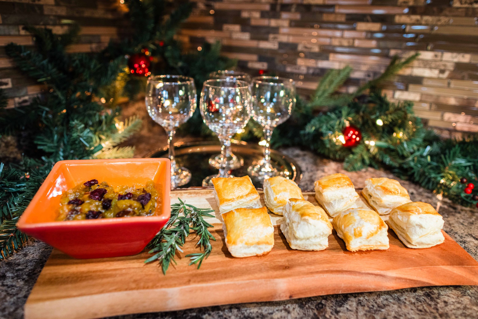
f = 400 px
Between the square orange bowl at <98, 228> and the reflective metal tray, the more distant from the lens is the reflective metal tray.
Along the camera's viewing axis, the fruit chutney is 0.384 m out.
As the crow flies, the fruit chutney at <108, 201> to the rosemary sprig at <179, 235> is 0.088 m.
